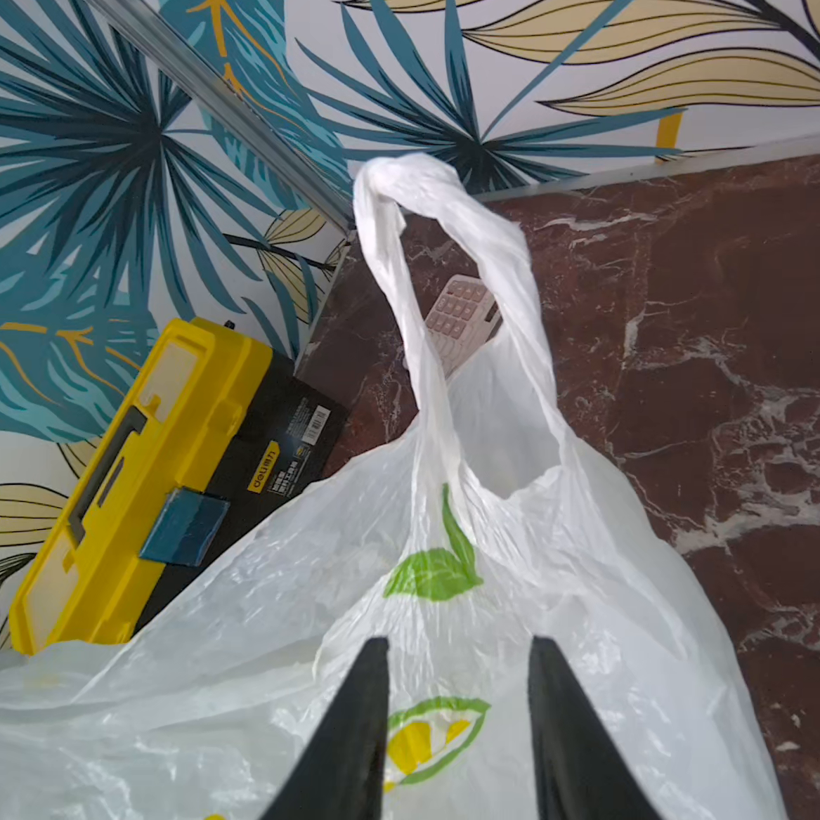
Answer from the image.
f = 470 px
Ignoring sideways offset, the pink calculator at [464, 315] is ahead of the fingertips along the gripper's pointing direction by 42 cm.
